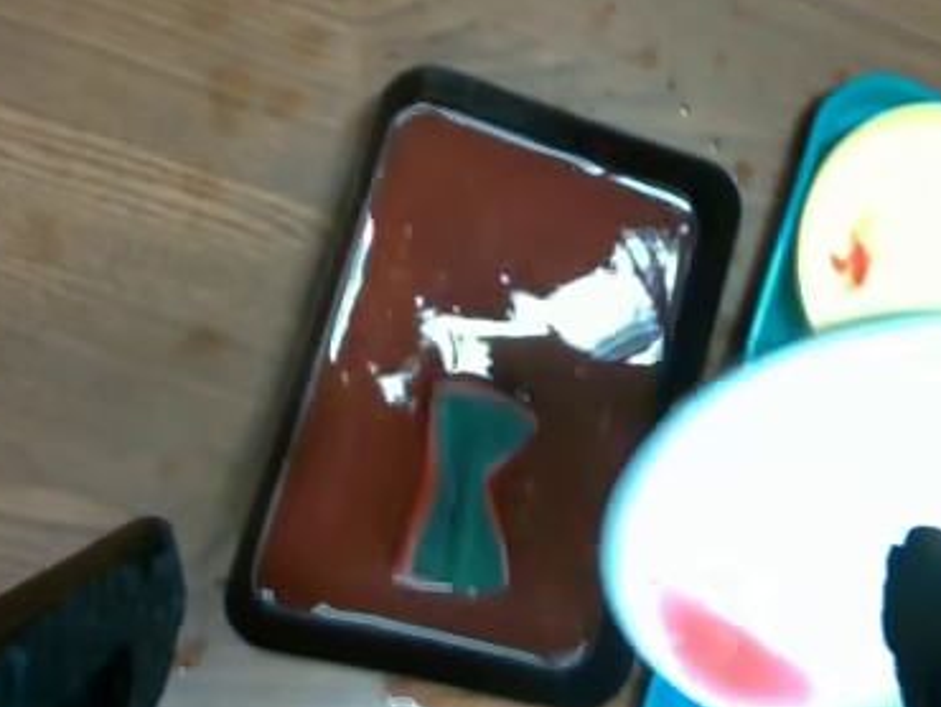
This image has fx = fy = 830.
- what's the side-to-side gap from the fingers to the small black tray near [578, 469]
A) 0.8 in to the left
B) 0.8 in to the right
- B) 0.8 in to the right
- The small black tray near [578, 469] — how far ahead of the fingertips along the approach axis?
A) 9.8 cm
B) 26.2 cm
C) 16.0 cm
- B) 26.2 cm
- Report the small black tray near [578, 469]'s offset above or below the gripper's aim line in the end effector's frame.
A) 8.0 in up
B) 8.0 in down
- B) 8.0 in down
